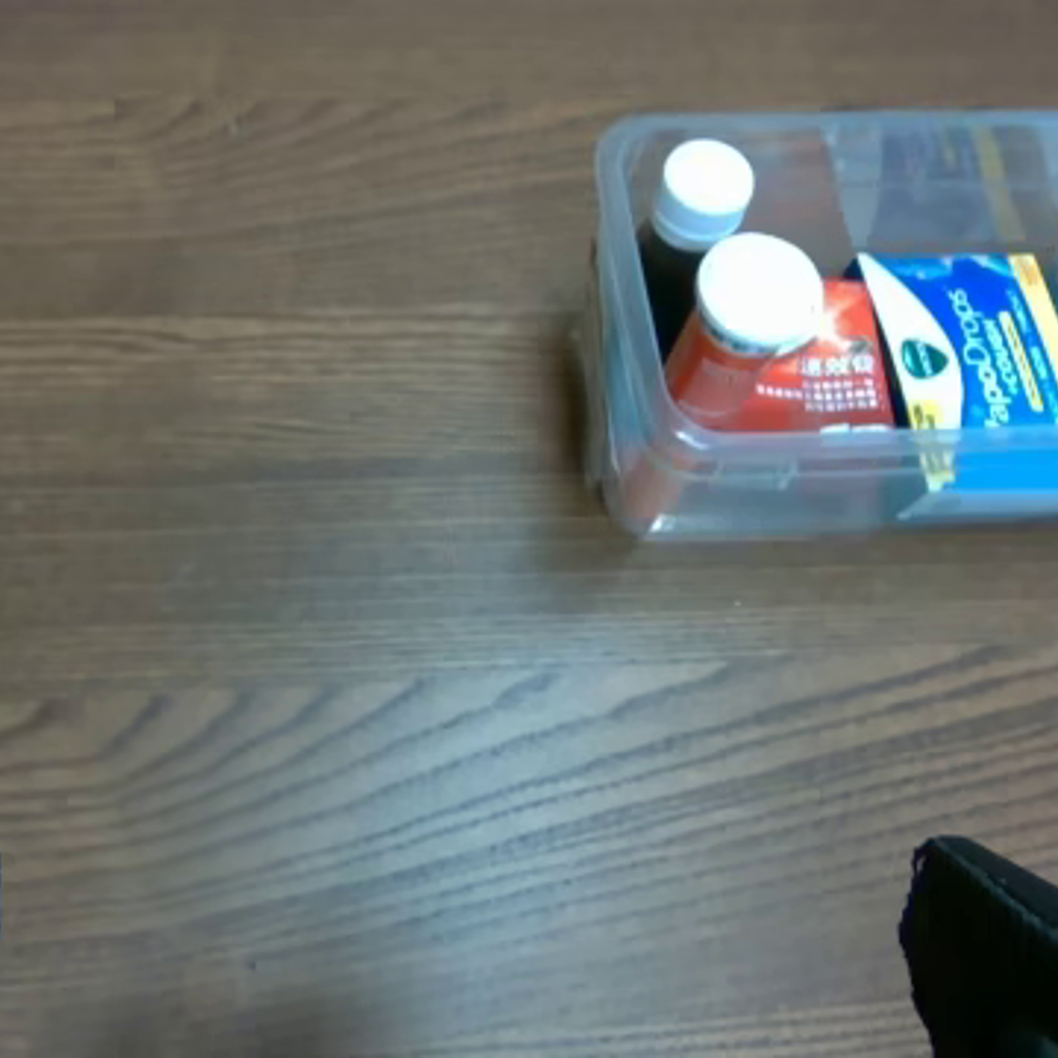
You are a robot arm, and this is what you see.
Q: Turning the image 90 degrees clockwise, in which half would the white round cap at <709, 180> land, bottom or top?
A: bottom
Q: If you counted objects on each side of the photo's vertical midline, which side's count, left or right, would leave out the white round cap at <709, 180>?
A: left
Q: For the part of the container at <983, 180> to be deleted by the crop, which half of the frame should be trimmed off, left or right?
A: right
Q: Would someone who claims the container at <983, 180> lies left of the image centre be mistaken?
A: yes
